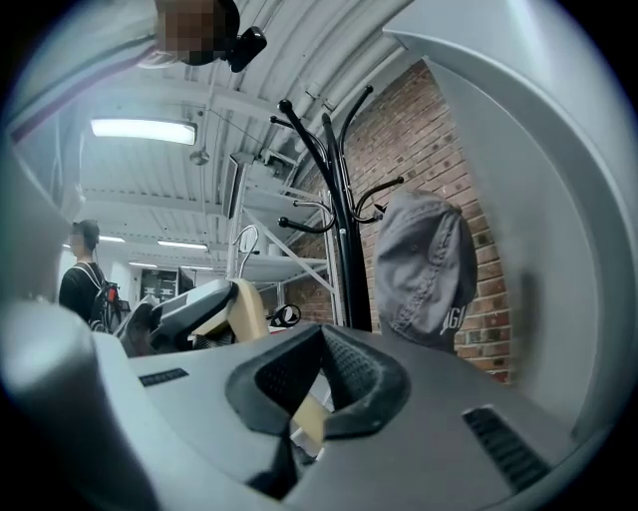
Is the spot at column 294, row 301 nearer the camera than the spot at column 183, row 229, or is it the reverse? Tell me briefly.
The spot at column 294, row 301 is closest.
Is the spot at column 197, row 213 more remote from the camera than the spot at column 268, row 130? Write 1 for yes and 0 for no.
1
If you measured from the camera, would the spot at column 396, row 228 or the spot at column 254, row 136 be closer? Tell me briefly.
It's the spot at column 396, row 228.
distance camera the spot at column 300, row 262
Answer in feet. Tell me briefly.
2.8 feet from the camera.
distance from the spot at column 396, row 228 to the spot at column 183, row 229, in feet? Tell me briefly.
I get 13.7 feet.
